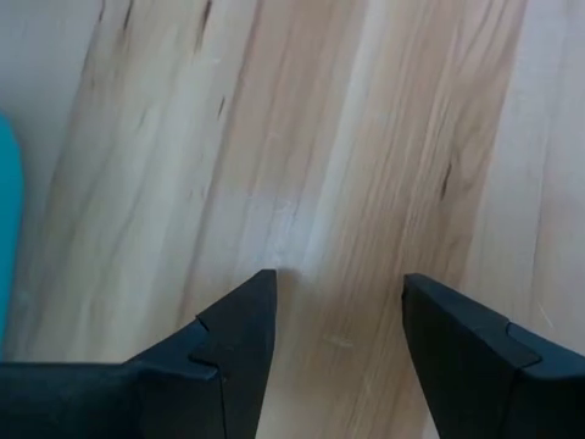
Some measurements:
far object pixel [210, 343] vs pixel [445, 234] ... Pixel [445, 234].
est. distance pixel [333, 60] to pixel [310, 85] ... 1 cm.
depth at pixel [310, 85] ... 11 cm.
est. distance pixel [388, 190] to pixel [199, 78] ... 6 cm.
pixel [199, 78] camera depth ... 12 cm.
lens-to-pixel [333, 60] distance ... 11 cm.
